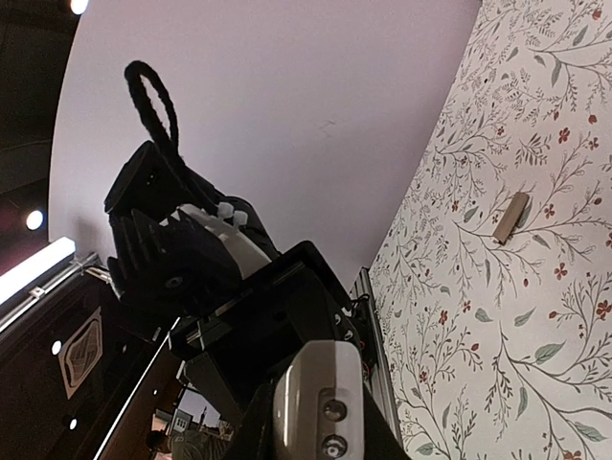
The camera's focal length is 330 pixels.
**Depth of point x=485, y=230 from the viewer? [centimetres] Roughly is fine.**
34 cm

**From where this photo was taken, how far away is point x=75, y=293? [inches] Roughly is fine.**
126 in

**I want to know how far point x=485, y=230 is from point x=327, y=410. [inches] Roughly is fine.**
14 in

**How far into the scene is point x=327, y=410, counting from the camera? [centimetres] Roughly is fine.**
6 cm

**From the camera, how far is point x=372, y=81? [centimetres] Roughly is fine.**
64 cm

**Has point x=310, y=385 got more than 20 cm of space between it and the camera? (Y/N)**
N

